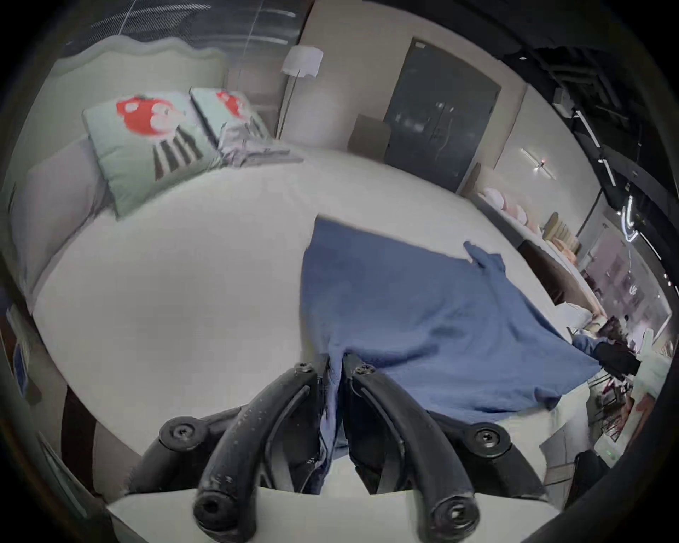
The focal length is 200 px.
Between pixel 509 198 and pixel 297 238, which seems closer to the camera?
pixel 297 238

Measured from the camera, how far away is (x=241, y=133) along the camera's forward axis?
634 millimetres

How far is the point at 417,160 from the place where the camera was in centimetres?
245.6

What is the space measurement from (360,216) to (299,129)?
2.500 meters

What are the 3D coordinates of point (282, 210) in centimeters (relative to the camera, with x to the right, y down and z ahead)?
(-12.6, -13.3, 41.8)

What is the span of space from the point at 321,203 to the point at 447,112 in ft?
9.434

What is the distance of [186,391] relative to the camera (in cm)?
13.7

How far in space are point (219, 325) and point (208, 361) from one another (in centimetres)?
4.6

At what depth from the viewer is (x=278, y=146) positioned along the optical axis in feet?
2.552

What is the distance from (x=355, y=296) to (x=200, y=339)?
0.662ft

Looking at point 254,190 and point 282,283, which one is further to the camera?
point 254,190

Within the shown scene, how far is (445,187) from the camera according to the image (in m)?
2.667

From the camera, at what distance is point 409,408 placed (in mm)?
62

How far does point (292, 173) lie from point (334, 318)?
567 millimetres

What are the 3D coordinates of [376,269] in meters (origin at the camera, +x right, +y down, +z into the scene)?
(0.060, -0.002, 0.321)

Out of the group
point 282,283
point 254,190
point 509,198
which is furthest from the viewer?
point 509,198

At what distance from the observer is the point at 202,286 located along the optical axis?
232mm

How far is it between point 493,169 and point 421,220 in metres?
3.090

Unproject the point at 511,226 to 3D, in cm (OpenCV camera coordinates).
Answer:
(189.2, -50.0, 165.3)

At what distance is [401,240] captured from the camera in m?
0.461

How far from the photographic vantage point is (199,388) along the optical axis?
0.476ft

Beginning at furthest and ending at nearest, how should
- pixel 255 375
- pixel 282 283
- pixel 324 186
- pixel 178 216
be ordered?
1. pixel 324 186
2. pixel 178 216
3. pixel 282 283
4. pixel 255 375

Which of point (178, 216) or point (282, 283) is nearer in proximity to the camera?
point (282, 283)
